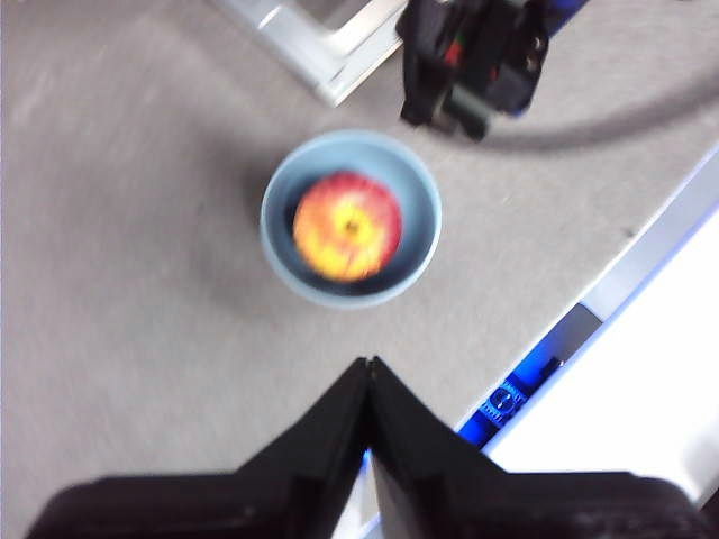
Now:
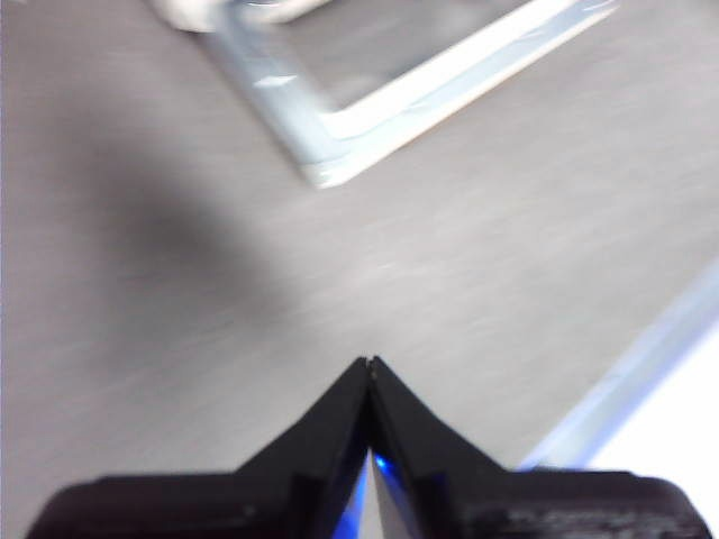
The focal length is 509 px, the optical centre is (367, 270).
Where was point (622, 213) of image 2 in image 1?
[637, 73]
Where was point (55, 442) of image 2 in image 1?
[157, 345]
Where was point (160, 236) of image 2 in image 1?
[204, 172]
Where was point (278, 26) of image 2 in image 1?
out of view
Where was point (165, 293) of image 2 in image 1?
[218, 219]
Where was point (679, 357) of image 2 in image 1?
[702, 207]
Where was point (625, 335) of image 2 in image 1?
[643, 193]
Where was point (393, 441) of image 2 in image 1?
on the gripper
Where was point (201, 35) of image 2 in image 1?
out of view
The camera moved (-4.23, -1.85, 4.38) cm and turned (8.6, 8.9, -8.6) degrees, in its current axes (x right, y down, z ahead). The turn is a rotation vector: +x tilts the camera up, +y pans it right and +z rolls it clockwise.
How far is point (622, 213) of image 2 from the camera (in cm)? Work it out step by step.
Match in image 1: (637, 73)
Lens distortion: small
With the camera's turn undone = (637, 73) rotated by (-8.6, -8.9, 8.6) degrees = (553, 198)
Disparity in x = 553 − 622 = -69 px
Pixels from centre = 553 − 367 = 186 px
Depth = (focal length × move right − pixels from centre × move ahead) ÷ disparity = (509 × (-4.23) − 186 × 4.38) ÷ (-69) = (-2153.07 − 814.68) ÷ (-69) = -2967.75 ÷ (-69) = 43.0 cm
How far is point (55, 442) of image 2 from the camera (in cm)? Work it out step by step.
Match in image 1: (157, 345)
Lens distortion: small
With the camera's turn undone = (157, 345) rotated by (-8.6, -8.9, 8.6) degrees = (32, 392)
Disparity in y = 392 − 442 = -50 px
Pixels from centre = 392 − 270 = 122 px
Depth = (focal length × move down − pixels from centre × move ahead) ÷ disparity = (509 × (-1.85) − 122 × 4.38) ÷ (-50) = (-941.65 − 534.36) ÷ (-50) = -1476.01 ÷ (-50) = 29.5 cm
